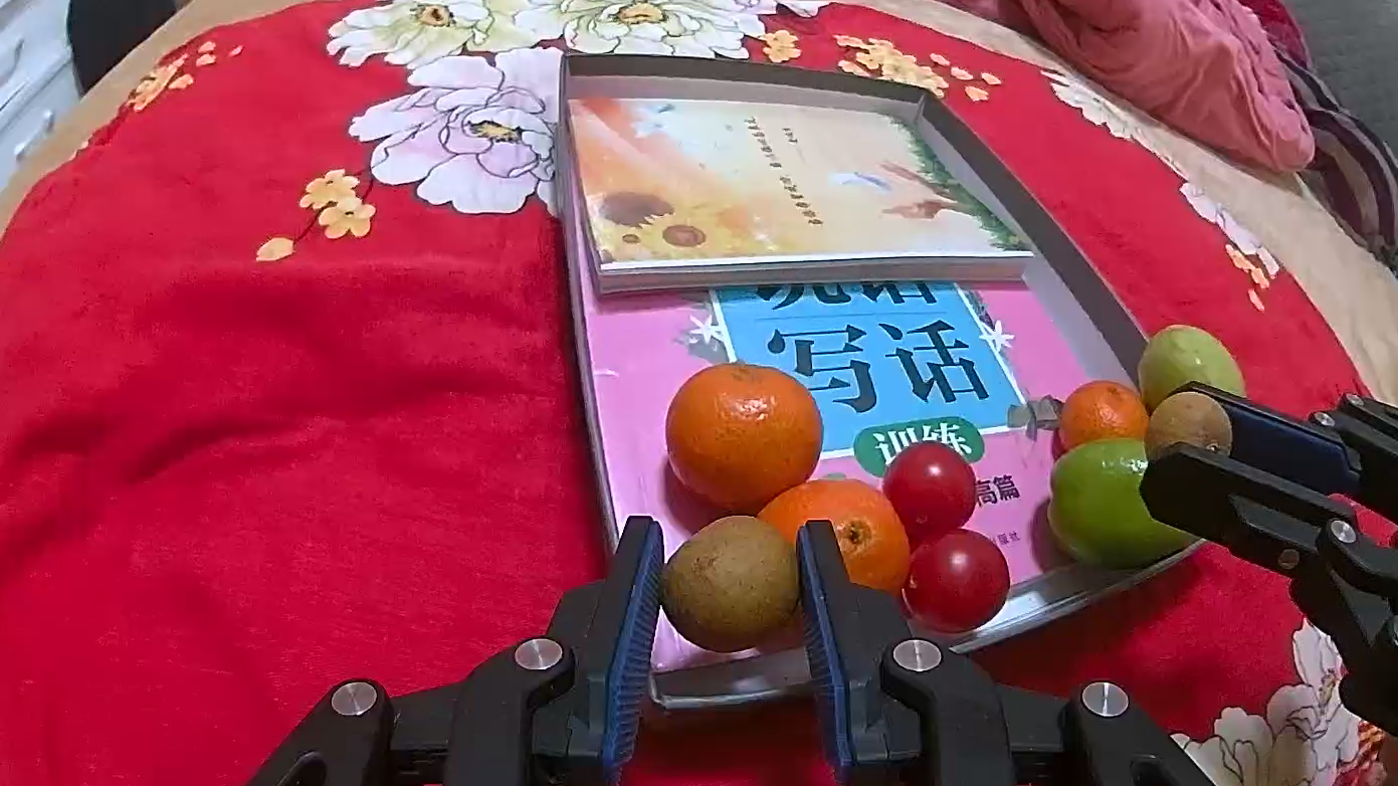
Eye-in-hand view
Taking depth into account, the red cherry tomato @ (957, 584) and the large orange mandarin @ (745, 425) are 6.8 cm apart.
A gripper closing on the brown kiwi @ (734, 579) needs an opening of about 2.6 cm.
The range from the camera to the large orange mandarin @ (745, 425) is 15.3 cm.
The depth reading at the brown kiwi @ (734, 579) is 10.4 cm.
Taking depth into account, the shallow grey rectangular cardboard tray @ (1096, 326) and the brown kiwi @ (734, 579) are 22.6 cm apart.
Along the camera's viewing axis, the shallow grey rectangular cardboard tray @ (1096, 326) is 24.8 cm out.
